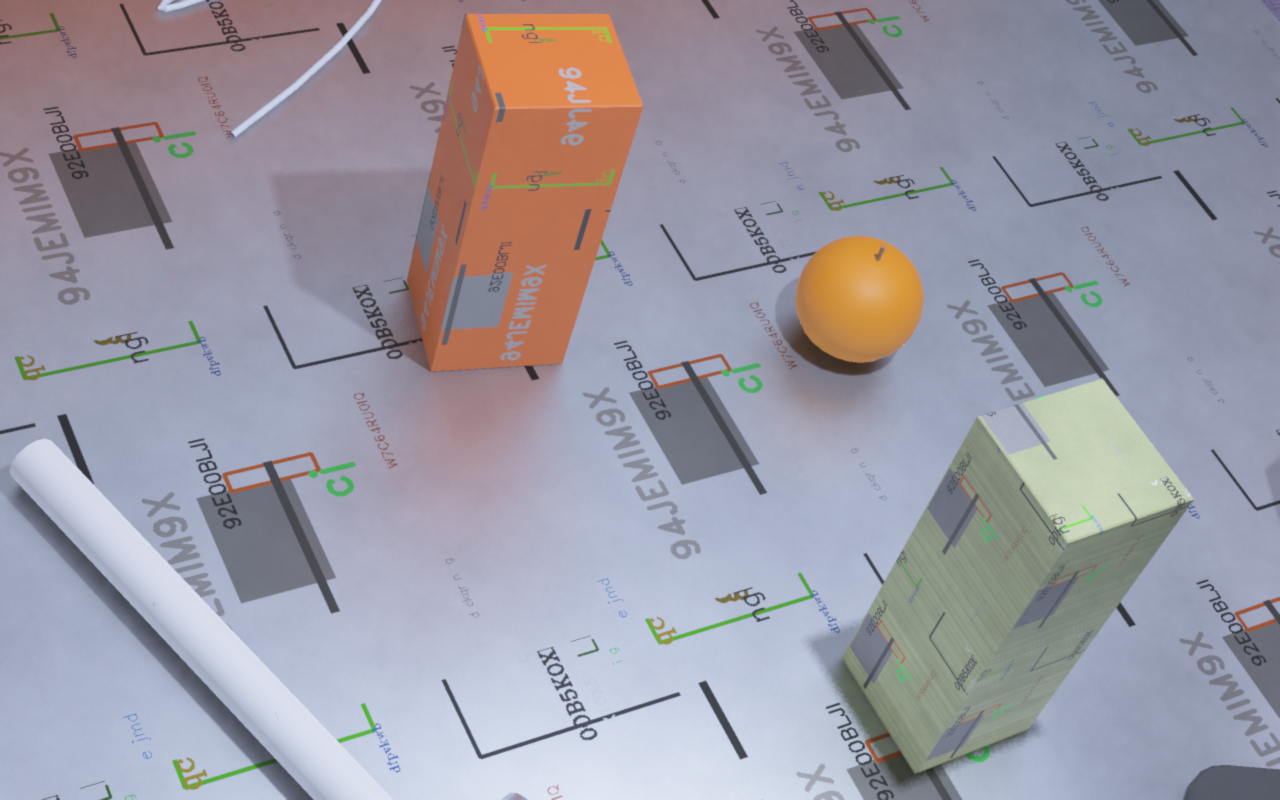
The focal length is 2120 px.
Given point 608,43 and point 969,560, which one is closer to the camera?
point 969,560

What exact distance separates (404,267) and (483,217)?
141 mm

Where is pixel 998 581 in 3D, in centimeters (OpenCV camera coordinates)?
(15.9, 8.0, 93.7)

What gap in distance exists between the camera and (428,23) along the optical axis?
1301mm

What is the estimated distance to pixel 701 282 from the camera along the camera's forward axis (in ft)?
3.986

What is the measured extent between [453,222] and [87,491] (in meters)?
0.223

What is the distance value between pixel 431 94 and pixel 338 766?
0.473m

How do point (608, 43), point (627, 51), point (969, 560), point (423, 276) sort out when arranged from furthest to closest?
1. point (627, 51)
2. point (423, 276)
3. point (608, 43)
4. point (969, 560)

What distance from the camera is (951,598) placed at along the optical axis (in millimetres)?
972

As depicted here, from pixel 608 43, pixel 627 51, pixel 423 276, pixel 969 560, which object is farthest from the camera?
pixel 627 51

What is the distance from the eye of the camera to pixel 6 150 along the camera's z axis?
1156 millimetres

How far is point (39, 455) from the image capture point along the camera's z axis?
1.005 meters

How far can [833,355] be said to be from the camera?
1.183 meters

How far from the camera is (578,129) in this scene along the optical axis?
39.67 inches

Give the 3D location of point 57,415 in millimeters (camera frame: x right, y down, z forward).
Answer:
(-290, 8, 1054)

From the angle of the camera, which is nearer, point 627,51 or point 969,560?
point 969,560

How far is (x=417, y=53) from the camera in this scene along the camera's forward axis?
1.282 metres

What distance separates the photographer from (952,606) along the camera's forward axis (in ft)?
3.193

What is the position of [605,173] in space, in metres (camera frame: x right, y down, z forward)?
(-0.017, -0.111, 1.037)

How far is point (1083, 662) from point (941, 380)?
0.191 meters

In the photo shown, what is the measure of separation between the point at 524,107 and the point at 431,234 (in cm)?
14.1

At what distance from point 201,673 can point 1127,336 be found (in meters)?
0.601
